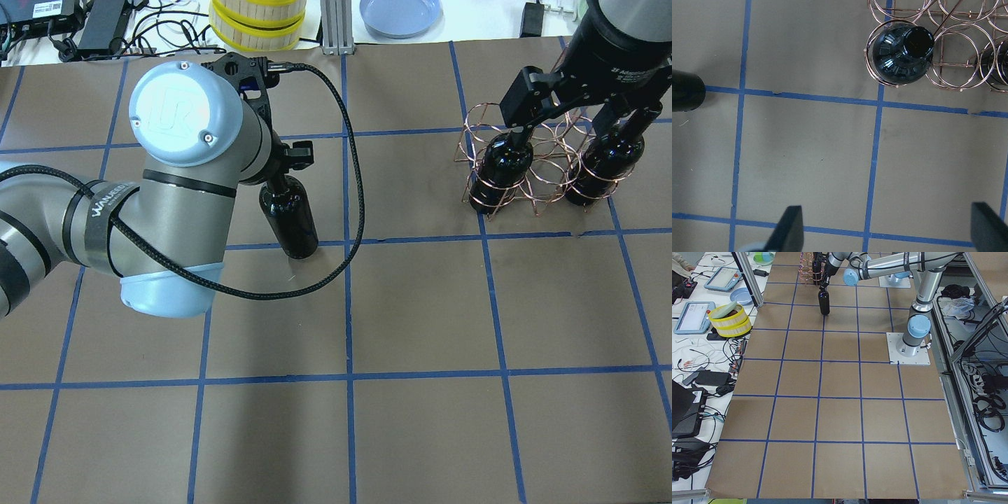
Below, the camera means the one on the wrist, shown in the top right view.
Question: how far is the basket near <953, 7> in front of gripper along the direction its pointing
Tell me briefly.
Answer: 33.1 centimetres.

Question: What would it take, sideways and vertically, for the arm to point at the basket near <953, 7>? Answer in a sentence.
Answer: Move 13.9 centimetres right and 20.2 centimetres up to align with the basket near <953, 7>.

